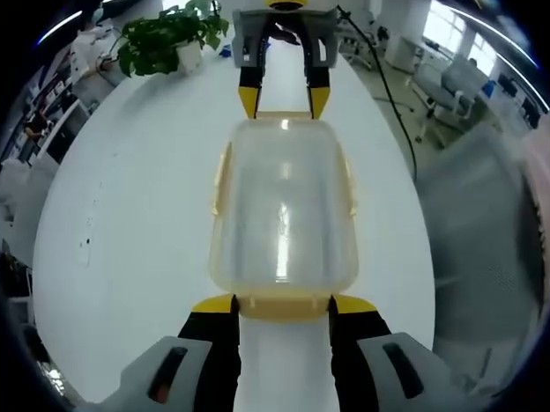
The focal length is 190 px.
the surface at (323,362) camera range = 6 inches
the surface at (210,292) depth estimate = 7 inches
closest between the surface at (426,123) and the white counter at (126,225) = the white counter at (126,225)
the surface at (328,195) depth = 8 inches
the surface at (159,250) depth = 8 inches
estimated 3D distance, the white counter at (126,225) to the surface at (378,125) = 19 inches
the surface at (422,118) z distance from camera = 58 inches
